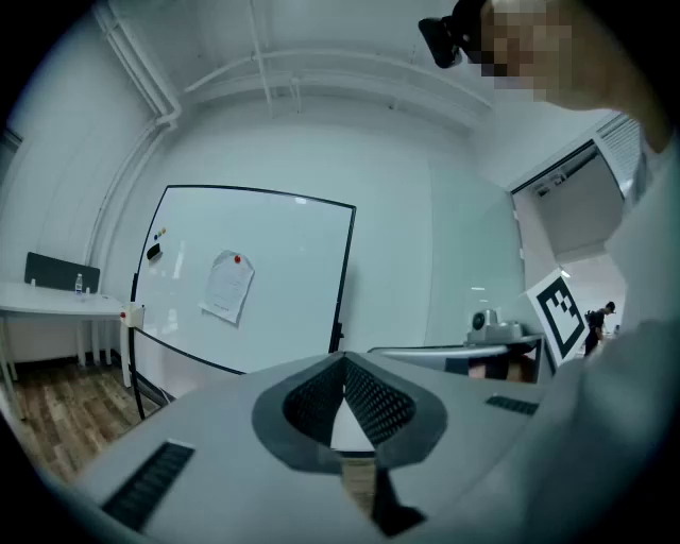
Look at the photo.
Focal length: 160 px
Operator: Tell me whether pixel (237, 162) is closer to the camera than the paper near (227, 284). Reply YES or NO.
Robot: NO.
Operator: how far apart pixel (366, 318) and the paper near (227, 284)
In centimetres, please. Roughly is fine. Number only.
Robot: 75
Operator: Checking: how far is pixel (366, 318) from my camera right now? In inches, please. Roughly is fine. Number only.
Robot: 37
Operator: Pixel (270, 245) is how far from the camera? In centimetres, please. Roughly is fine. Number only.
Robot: 65
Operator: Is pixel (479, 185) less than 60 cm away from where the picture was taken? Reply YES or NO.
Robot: NO.
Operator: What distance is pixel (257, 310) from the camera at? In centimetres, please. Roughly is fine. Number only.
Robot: 61
